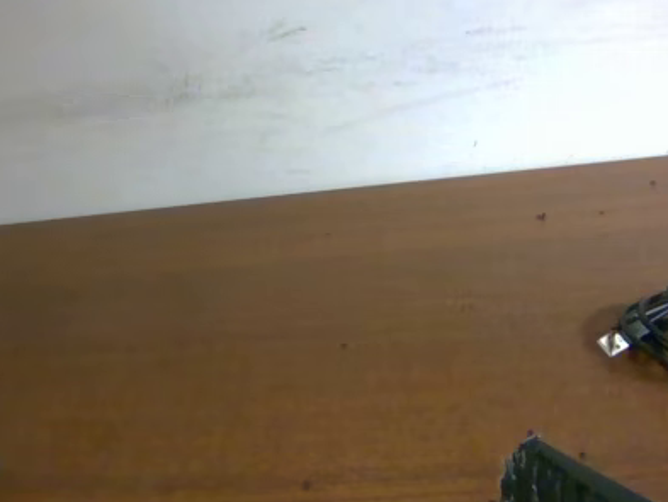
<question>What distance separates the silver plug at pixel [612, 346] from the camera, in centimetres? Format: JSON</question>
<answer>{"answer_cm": 36.3}</answer>
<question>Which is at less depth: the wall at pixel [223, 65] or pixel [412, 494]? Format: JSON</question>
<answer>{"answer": "pixel [412, 494]"}</answer>
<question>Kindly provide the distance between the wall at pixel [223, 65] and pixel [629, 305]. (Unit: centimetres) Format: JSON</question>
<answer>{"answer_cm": 42.1}</answer>
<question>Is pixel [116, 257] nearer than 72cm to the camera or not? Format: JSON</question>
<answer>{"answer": true}</answer>
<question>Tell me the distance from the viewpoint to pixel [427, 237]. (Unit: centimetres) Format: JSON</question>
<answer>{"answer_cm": 51.0}</answer>
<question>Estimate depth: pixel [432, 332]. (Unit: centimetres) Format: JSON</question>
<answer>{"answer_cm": 39.1}</answer>
